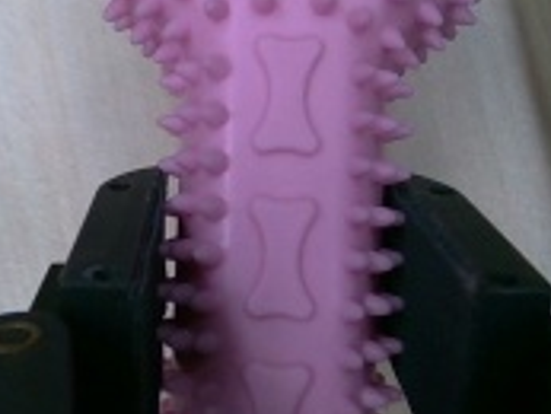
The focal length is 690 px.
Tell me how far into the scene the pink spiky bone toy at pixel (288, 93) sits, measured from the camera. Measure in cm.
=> Close to 7.4 cm.
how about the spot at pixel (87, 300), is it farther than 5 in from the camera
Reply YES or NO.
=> NO.
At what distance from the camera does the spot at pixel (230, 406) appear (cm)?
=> The spot at pixel (230, 406) sits about 7.4 cm away.
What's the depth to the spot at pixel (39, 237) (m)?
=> The spot at pixel (39, 237) sits about 0.132 m away.
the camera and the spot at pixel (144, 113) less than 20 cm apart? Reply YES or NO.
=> YES.
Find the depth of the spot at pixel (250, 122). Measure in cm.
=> Roughly 7.4 cm.
